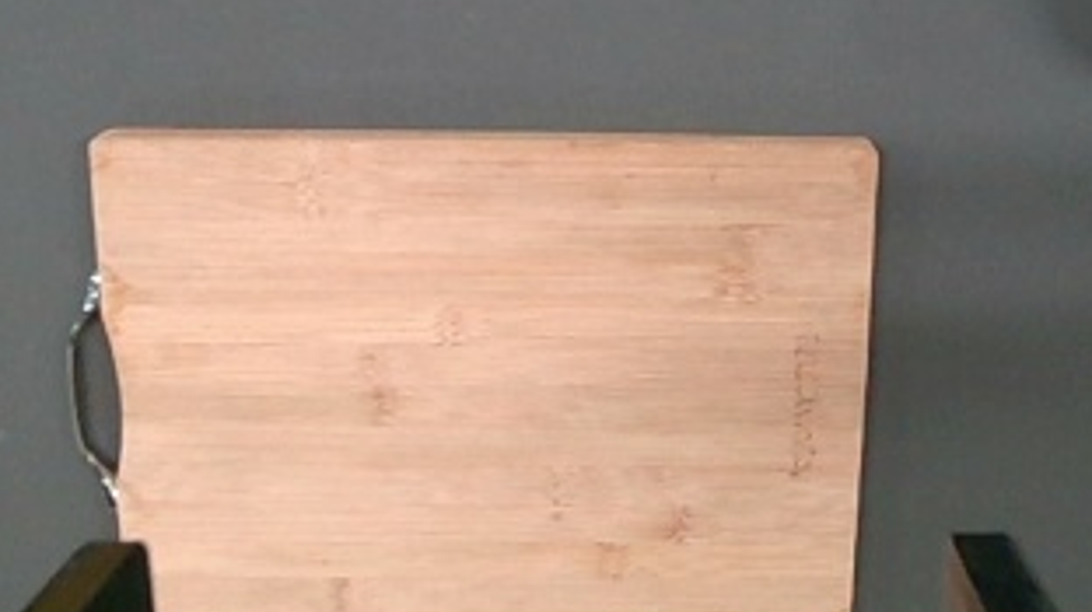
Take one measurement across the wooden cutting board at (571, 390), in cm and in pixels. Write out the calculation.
Physical size ~ 32.4 cm
Endpoints: (121, 386), (863, 393)
Size in pixels = sqrt((863 - 121)**2 + (393 - 386)**2) = 742 px
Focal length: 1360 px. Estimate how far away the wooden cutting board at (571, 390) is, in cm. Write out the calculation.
Distance from the camera = focal length * physical size / size in pixels = 1360 * 32.4 / 742 = 59.4 cm
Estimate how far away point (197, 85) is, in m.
0.57
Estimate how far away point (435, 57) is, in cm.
57.0
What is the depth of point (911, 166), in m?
0.58
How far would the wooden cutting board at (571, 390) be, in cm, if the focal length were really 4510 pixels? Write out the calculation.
Distance from the camera = focal length * physical size / size in pixels = 4510 * 32.4 / 742 = 196.9 cm
